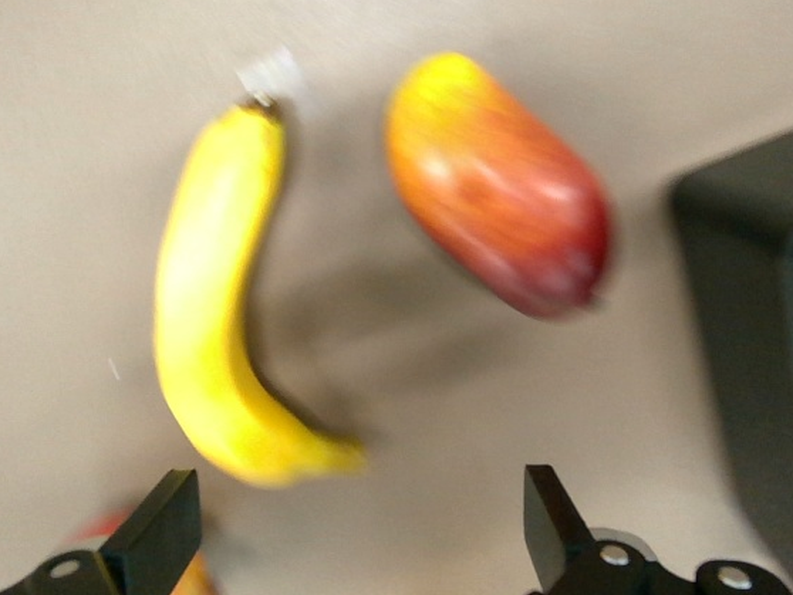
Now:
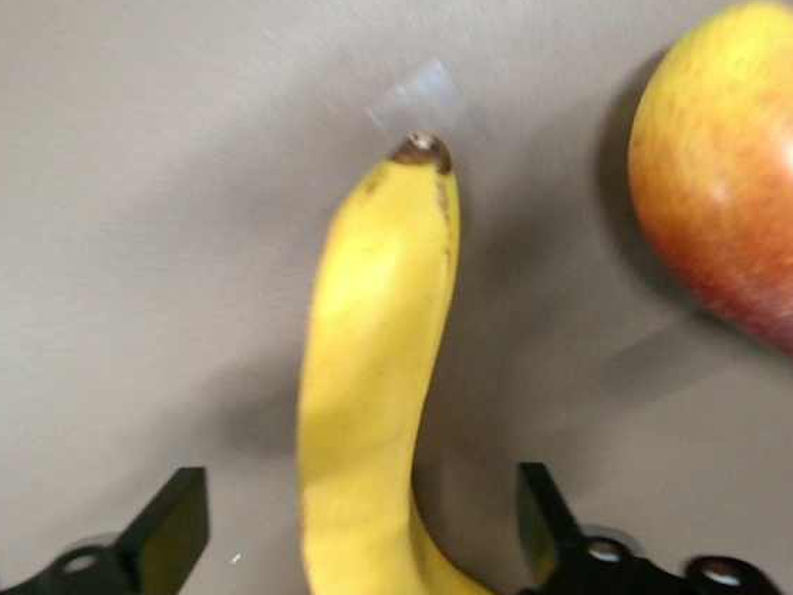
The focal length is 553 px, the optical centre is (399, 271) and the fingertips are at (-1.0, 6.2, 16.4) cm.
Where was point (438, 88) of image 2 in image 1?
[283, 65]
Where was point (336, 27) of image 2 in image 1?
[220, 13]
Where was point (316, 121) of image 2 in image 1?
[200, 72]
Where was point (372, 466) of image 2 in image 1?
[205, 285]
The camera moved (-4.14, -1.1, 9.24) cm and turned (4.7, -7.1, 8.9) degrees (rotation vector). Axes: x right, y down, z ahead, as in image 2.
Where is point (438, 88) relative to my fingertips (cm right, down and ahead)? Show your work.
Same point in image 1: (283, 65)
Lens distortion: small
With the camera's turn undone = (283, 65) rotated by (-4.7, 7.1, -8.9) degrees = (329, 133)
Disparity in x = 329 - 438 = -109 px
Pixels from centre = 329 - 399 = -70 px
Depth = (focal length * move right - pixels from centre * move ahead) / disparity = (553 * (-4.14) - (-70) * 9.24) / (-109) = (-2289.42 - (-646.8)) / (-109) = -1642.62 / (-109) = 15.1 cm
Right of the camera = (x - centre x) * depth / focal length = (438 - 399) * 15.1 / 553 = 1.1 cm
Down from the camera = (y - centre y) * depth / focal length = (88 - 271) * 15.1 / 553 = -5.0 cm
From the fingertips = (right, down, depth) - fingertips = (1.1, -5.0, 15.1) - (-1.0, 6.2, 16.4) = (2.1, -11.2, -1.3) cm
If I closed now, would that point be between the fingertips? no
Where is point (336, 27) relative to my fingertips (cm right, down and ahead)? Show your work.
Same point in image 1: (220, 13)
Lens distortion: small
With the camera's turn undone = (220, 13) rotated by (-4.7, 7.1, -8.9) degrees = (266, 97)
Disparity in x = 266 - 336 = -70 px
Pixels from centre = 266 - 399 = -133 px
Depth = (focal length * move right - pixels from centre * move ahead) / disparity = (553 * (-4.14) - (-133) * 9.24) / (-70) = (-2289.42 - (-1228.92)) / (-70) = -1060.5 / (-70) = 15.2 cm
Right of the camera = (x - centre x) * depth / focal length = (336 - 399) * 15.2 / 553 = -1.7 cm
Down from the camera = (y - centre y) * depth / focal length = (27 - 271) * 15.2 / 553 = -6.7 cm
From the fingertips = (right, down, depth) - fingertips = (-1.7, -6.7, 15.2) - (-1.0, 6.2, 16.4) = (-0.7, -12.9, -1.2) cm
If I closed now, would that point be between the fingertips? no
